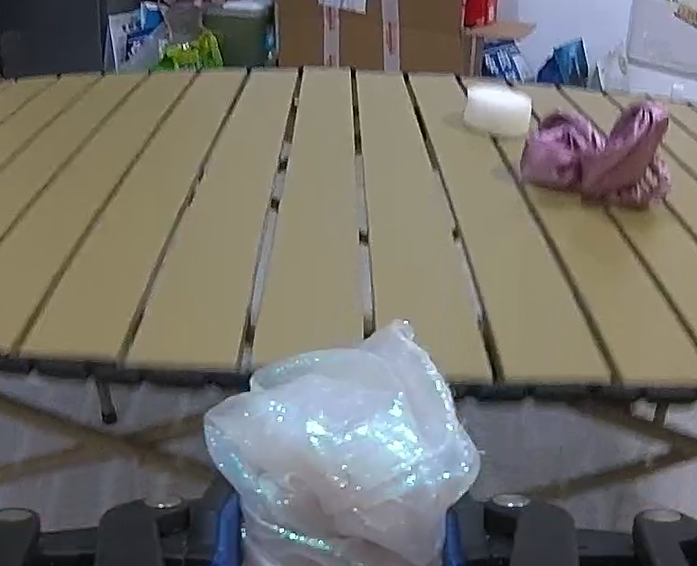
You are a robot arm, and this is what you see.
Prompt: What is the distance between the camera and the point at (621, 61)?
Response: approximately 6.4 feet

Prompt: I need the actual distance from the point at (678, 275) to the point at (621, 61), not the on-screen one.
Response: approximately 6.0 feet

Prompt: Checking: how far is the point at (493, 28) from my camera right now?
Response: approximately 5.6 feet

Prompt: I want to know how far the point at (317, 91) is from the camera.
Response: approximately 2.3 feet

Prompt: What's the camera's distance to the point at (689, 55)?
Response: approximately 6.3 feet

Prompt: Determine whether the point at (3, 149) is located at a distance greater than 0.74 feet from the camera.
Response: yep

Prompt: How far off is the point at (454, 54) from whoever took this picture?
Response: approximately 5.4 feet

Prompt: what depth is the point at (678, 275) at
Response: approximately 1.3 feet

